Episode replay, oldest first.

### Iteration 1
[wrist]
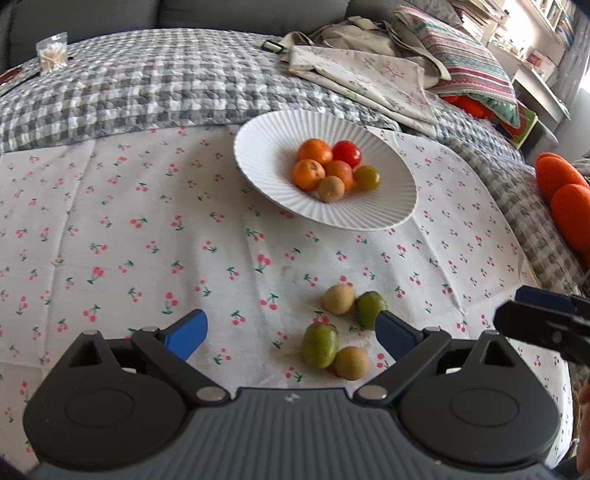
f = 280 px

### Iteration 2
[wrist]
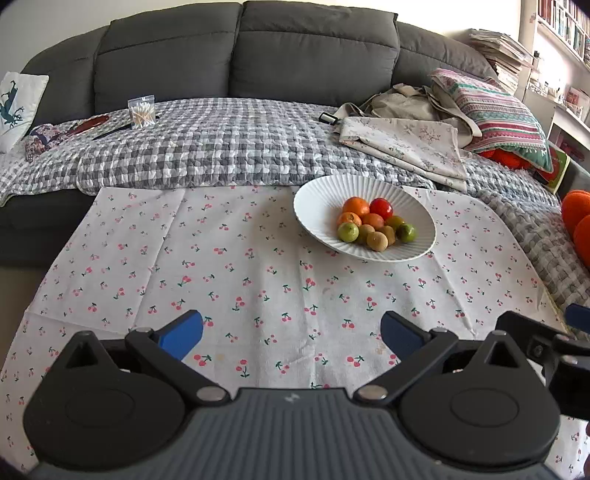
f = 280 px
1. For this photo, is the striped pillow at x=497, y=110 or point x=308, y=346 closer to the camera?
point x=308, y=346
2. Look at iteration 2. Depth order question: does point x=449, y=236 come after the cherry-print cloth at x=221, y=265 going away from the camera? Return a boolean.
True
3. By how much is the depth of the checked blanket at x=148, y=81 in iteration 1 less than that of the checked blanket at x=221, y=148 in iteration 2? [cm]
18.4
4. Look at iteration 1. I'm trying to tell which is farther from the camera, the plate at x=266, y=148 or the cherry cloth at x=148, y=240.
plate
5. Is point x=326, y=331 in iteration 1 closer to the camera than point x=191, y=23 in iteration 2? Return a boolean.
True
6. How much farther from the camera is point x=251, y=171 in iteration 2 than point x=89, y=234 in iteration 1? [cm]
26.2
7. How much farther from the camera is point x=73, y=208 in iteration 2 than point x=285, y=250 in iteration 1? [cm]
16.9
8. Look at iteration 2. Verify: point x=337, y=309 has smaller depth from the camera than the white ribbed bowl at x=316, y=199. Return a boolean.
True
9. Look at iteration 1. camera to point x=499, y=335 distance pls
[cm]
7.6
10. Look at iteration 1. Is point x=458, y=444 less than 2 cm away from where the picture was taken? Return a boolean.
False
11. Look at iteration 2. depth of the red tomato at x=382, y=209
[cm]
40.4
